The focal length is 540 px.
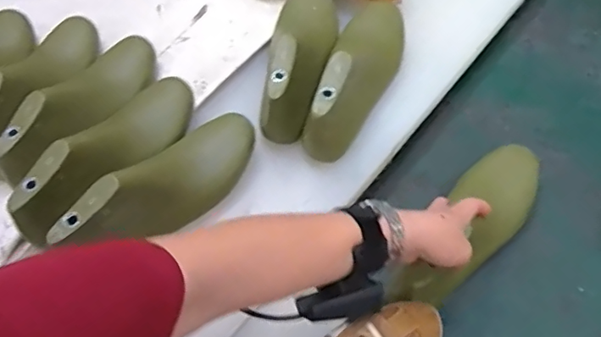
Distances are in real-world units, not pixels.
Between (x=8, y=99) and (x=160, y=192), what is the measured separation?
0.739ft

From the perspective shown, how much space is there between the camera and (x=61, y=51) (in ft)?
2.32

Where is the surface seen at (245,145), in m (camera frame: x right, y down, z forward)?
(-0.063, -0.026, 0.622)

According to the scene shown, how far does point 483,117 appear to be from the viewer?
0.73 m

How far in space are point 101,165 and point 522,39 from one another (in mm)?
614

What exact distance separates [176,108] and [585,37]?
1.931 ft

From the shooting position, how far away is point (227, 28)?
762 mm

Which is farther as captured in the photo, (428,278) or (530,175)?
(530,175)

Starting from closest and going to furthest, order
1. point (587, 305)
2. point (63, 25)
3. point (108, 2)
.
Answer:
1. point (587, 305)
2. point (63, 25)
3. point (108, 2)

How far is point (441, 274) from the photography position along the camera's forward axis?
1.712ft

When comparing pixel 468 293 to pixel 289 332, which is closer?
pixel 289 332

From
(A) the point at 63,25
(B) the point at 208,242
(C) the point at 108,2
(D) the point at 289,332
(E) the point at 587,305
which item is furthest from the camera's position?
(C) the point at 108,2

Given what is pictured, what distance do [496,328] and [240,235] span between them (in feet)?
1.14

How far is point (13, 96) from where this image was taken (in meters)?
0.62

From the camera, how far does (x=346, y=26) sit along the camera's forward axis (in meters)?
0.72

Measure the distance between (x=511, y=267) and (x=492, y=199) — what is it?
0.268 feet

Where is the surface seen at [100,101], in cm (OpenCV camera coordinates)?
(-24.6, -8.3, 66.5)

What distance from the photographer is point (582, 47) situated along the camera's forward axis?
2.599 feet

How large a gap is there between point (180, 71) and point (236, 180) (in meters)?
0.21

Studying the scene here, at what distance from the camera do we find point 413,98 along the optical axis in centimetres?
67.9

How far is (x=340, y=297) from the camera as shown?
1.466ft

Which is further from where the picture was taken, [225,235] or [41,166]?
[41,166]

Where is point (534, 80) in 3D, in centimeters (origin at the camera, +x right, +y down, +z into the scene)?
(32.1, -12.0, 76.5)
